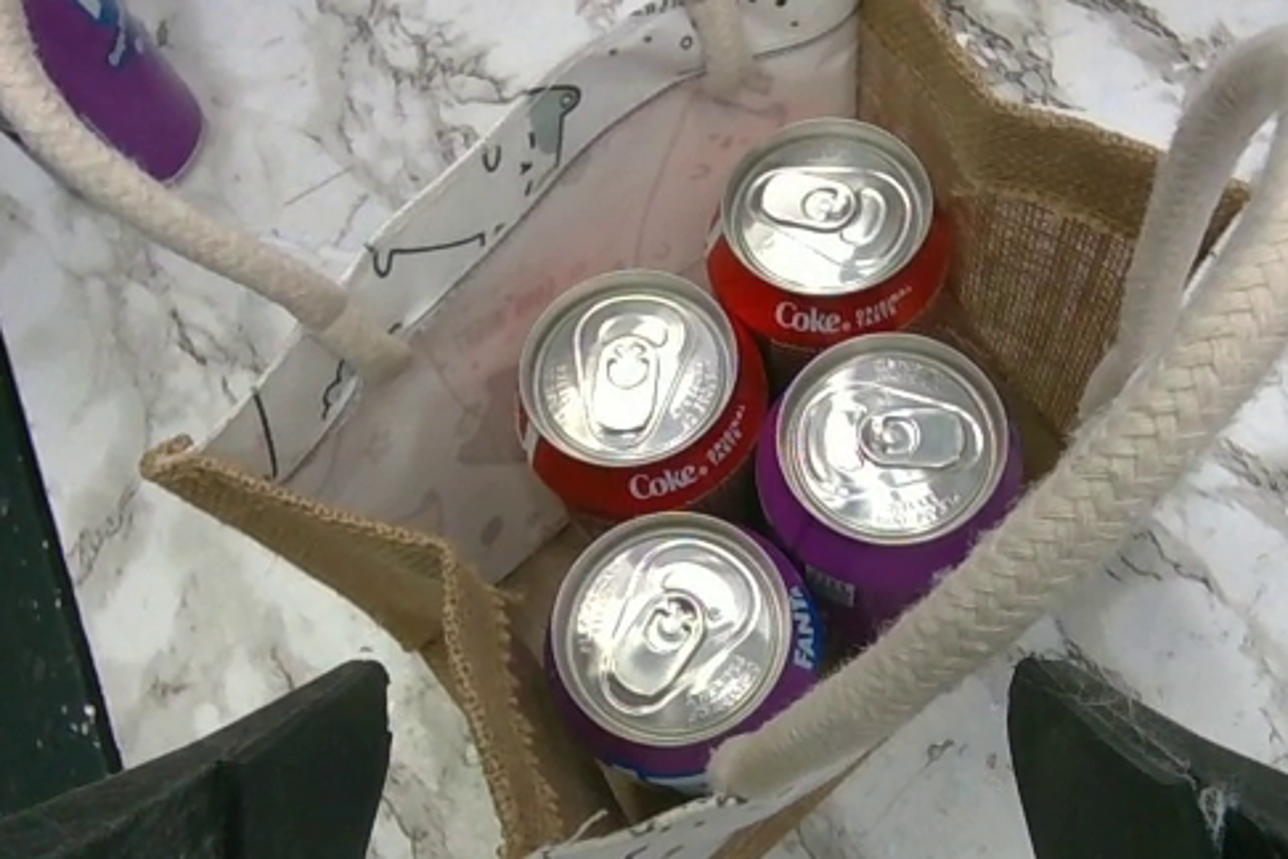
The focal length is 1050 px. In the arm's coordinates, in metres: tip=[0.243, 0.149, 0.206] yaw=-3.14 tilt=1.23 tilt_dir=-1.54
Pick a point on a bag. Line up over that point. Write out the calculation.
Bag: at (361, 459)
Spot straight below the gripper: (759, 815)
Gap right in the image ≈ -0.093 m
Gap up in the image ≈ 0.076 m
Image right, in the arm's axes = (cos(yaw), sin(yaw)) = (cos(-3.14), sin(-3.14)) = (-1.000, -0.002)
Image up, in the arm's axes = (-sin(yaw), cos(yaw)) = (0.002, -1.000)
Move = gap right * image right + gap up * image up = -0.093 * (-1.000, -0.002) + 0.076 * (0.002, -1.000) = (0.093, -0.076) m
Target = tip + move = (0.243, 0.149) + (0.093, -0.076) = (0.336, 0.073) m
Length of the move = sqrt(0.093^2 + (-0.076)^2) = 0.120 m
Lined up before moving (within 0.02 m)? 0.120 >= 0.02, so no
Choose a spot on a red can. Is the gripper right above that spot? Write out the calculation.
Red can: at (645, 401)
Spot straight below the gripper: (759, 815)
Gap right in the image ≈ -0.022 m
Gap up in the image ≈ 0.086 m
Image right, in the arm's axes = (cos(yaw), sin(yaw)) = (cos(-3.14), sin(-3.14)) = (-1.000, -0.002)
Image up, in the arm's axes = (-sin(yaw), cos(yaw)) = (0.002, -1.000)
Move = gap right * image right + gap up * image up = -0.022 * (-1.000, -0.002) + 0.086 * (0.002, -1.000) = (0.022, -0.086) m
Target = tip + move = (0.243, 0.149) + (0.022, -0.086) = (0.265, 0.063) m
Length of the move = sqrt(0.022^2 + (-0.086)^2) = 0.089 m
Lined up (within 0.02 m)? 0.089 >= 0.02, so no
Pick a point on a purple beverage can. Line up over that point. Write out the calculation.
Purple beverage can: at (102, 62)
Spot straight below the gripper: (759, 815)
Gap right in the image ≈ -0.233 m
Gap up in the image ≈ 0.261 m
Image right, in the arm's axes = (cos(yaw), sin(yaw)) = (cos(-3.14), sin(-3.14)) = (-1.000, -0.002)
Image up, in the arm's axes = (-sin(yaw), cos(yaw)) = (0.002, -1.000)
Move = gap right * image right + gap up * image up = -0.233 * (-1.000, -0.002) + 0.261 * (0.002, -1.000) = (0.234, -0.261) m
Target = tip + move = (0.243, 0.149) + (0.234, -0.261) = (0.477, -0.112) m
Length of the move = sqrt(0.234^2 + (-0.261)^2) = 0.351 m
Lined up before moving (within 0.02 m)? 0.351 >= 0.02, so no
